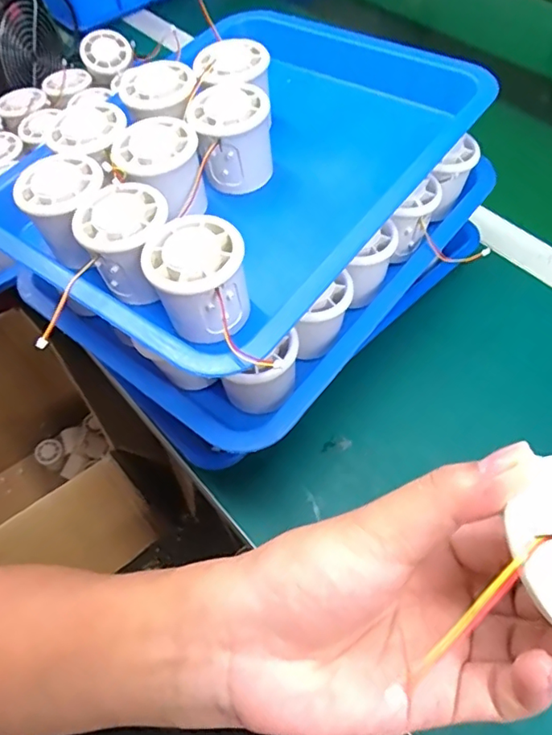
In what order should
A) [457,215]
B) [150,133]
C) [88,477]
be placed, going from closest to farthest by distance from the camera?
[150,133], [457,215], [88,477]

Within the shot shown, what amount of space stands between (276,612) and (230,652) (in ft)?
0.088

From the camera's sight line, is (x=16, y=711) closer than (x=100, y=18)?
Yes

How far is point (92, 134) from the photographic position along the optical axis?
0.369 metres

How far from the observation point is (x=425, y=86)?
42.5cm

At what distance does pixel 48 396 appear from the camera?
1.137m

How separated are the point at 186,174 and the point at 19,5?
1.592 ft

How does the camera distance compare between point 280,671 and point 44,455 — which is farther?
point 44,455

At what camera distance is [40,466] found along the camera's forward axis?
1176mm

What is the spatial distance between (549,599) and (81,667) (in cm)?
19.3

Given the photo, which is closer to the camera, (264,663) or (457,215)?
(264,663)

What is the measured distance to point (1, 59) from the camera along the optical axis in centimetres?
63.9

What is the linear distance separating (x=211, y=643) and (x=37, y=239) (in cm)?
33.9

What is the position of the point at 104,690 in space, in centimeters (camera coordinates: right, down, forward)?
(-7.3, 13.6, 22.7)

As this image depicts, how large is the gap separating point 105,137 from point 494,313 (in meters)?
0.355

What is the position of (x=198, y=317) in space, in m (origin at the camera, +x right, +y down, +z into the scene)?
(-0.045, -0.029, 0.312)

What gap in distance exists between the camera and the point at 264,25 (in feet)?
1.594

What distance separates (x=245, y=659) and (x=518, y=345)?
0.385 m

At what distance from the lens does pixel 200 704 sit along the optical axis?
0.649 feet

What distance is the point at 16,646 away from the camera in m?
0.253

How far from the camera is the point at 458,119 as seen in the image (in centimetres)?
38.6

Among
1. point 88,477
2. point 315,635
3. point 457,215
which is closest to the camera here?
point 315,635

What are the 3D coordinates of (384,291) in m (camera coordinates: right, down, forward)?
(0.079, -0.055, 0.391)
